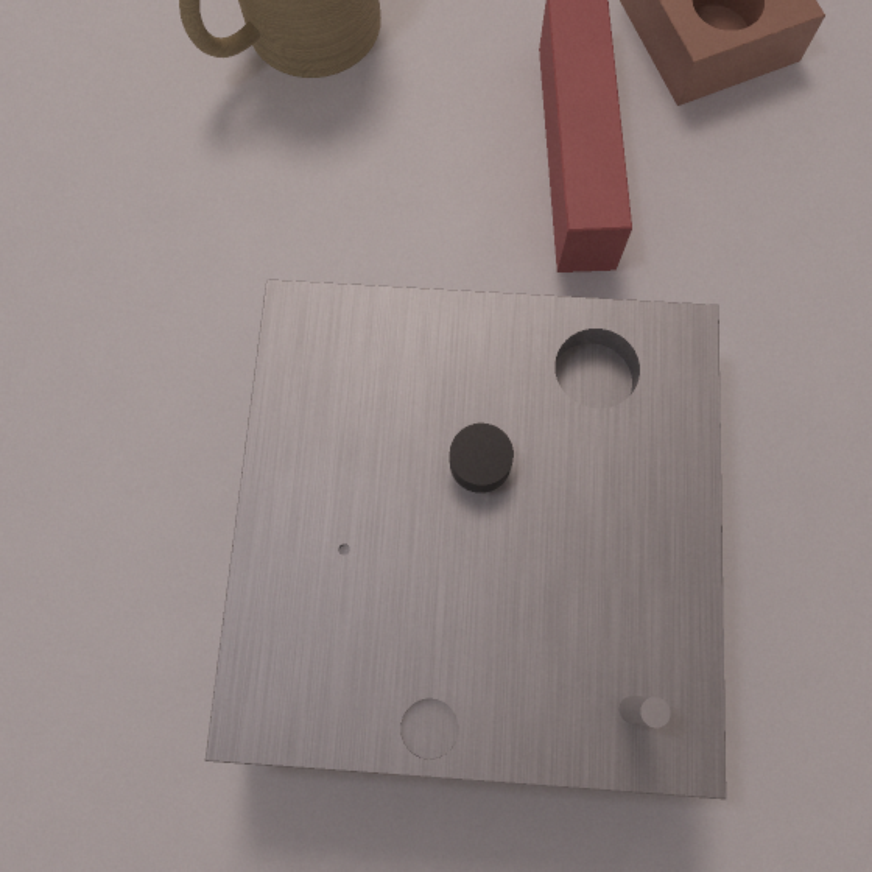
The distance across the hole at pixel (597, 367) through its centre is 36 mm.
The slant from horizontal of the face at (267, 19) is 90°.
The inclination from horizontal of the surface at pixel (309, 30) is 90°.
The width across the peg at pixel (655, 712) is 10 mm.
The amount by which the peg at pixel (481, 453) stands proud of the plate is 15 mm.
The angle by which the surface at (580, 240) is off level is 90°.
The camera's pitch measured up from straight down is 16°.
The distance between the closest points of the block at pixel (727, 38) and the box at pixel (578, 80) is 27 mm.
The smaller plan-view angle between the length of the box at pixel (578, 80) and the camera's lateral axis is 88°.
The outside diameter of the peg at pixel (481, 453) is 26 mm.
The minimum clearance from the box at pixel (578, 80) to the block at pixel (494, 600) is 46 mm.
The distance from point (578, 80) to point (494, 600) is 267 mm.
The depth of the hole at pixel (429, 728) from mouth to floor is 3 mm.
